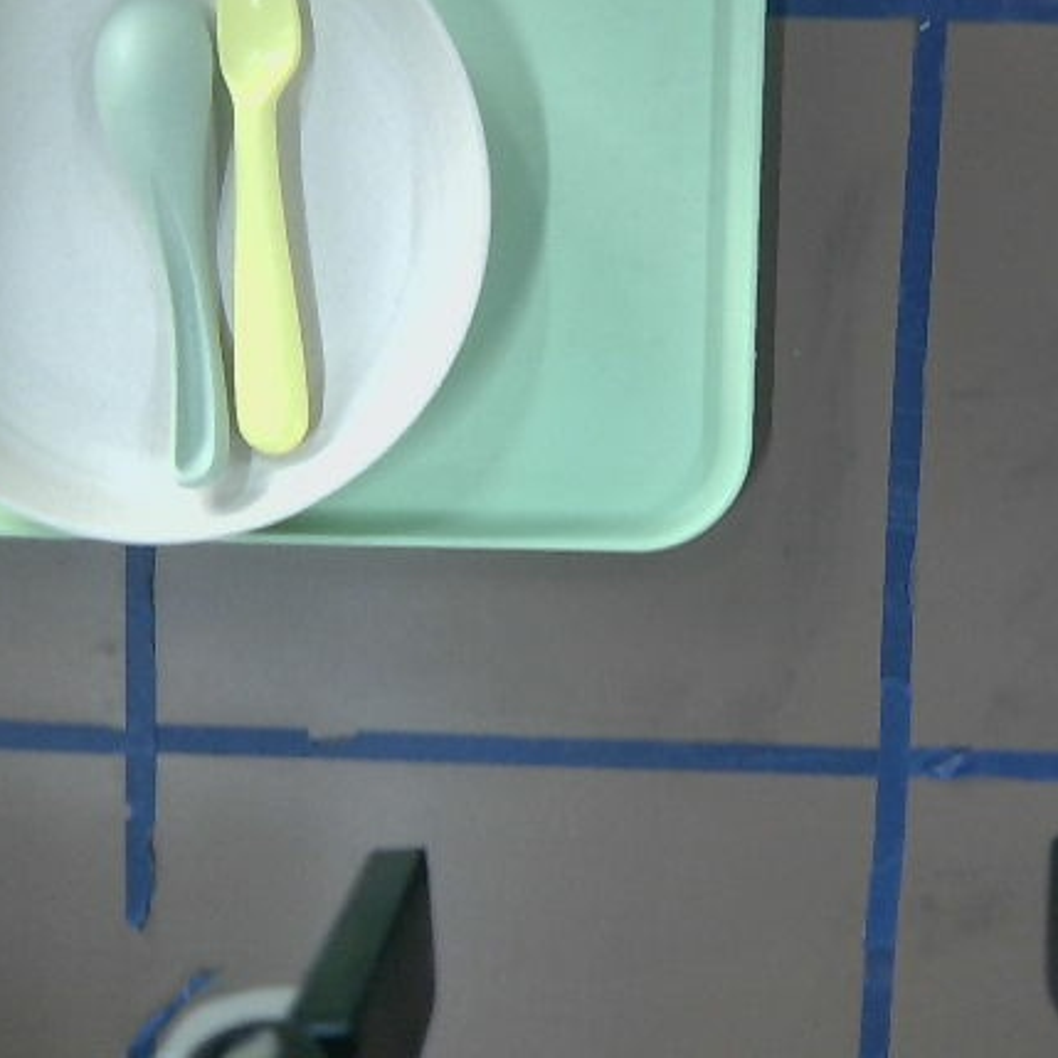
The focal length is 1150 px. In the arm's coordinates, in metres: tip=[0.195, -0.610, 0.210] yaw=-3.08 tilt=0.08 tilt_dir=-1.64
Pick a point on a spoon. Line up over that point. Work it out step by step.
Spoon: pixel (154, 48)
Going straight down, the gripper lands at: (686, 632)
Gap right in the image ≈ -0.152 m
Gap up in the image ≈ 0.181 m
Image right, in the arm's axes = (cos(yaw), sin(yaw)) = (cos(-3.08), sin(-3.08)) = (-0.998, -0.062)
Image up, in the arm's axes = (-sin(yaw), cos(yaw)) = (0.062, -0.998)
Move = gap right × image right + gap up × image up = -0.152 × (-0.998, -0.062) + 0.181 × (0.062, -0.998) = (0.163, -0.171) m
New position = tip + move = (0.195, -0.610) + (0.163, -0.171) = (0.358, -0.781) m
Length of the move = √(0.163² + (-0.171)²) = 0.236 m
Lined up to begin with (within 0.02 m)? 0.236 ≥ 0.02, so no
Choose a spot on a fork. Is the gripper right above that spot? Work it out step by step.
Fork: pixel (257, 16)
Going straight down, the gripper lands at: (686, 632)
Gap right in the image ≈ -0.124 m
Gap up in the image ≈ 0.191 m
Image right, in the arm's axes = (cos(yaw), sin(yaw)) = (cos(-3.08), sin(-3.08)) = (-0.998, -0.062)
Image up, in the arm's axes = (-sin(yaw), cos(yaw)) = (0.062, -0.998)
Move = gap right × image right + gap up × image up = -0.124 × (-0.998, -0.062) + 0.191 × (0.062, -0.998) = (0.136, -0.183) m
New position = tip + move = (0.195, -0.610) + (0.136, -0.183) = (0.331, -0.793) m
Length of the move = √(0.136² + (-0.183)²) = 0.228 m
Lined up (within 0.02 m)? 0.228 ≥ 0.02, so no
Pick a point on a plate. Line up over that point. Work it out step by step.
Plate: pixel (11, 316)
Going straight down, the gripper lands at: (686, 632)
Gap right in the image ≈ -0.207 m
Gap up in the image ≈ 0.105 m
Image right, in the arm's axes = (cos(yaw), sin(yaw)) = (cos(-3.08), sin(-3.08)) = (-0.998, -0.062)
Image up, in the arm's axes = (-sin(yaw), cos(yaw)) = (0.062, -0.998)
Move = gap right × image right + gap up × image up = -0.207 × (-0.998, -0.062) + 0.105 × (0.062, -0.998) = (0.213, -0.092) m
New position = tip + move = (0.195, -0.610) + (0.213, -0.092) = (0.408, -0.702) m
Length of the move = √(0.213² + (-0.092)²) = 0.232 m
Lined up to begin with (within 0.02 m)? 0.232 ≥ 0.02, so no
